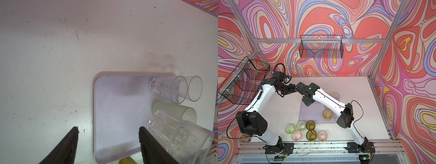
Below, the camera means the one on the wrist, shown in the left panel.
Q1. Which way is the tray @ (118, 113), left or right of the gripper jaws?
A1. Right.

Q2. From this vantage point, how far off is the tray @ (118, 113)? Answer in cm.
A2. Approx. 31.1 cm.

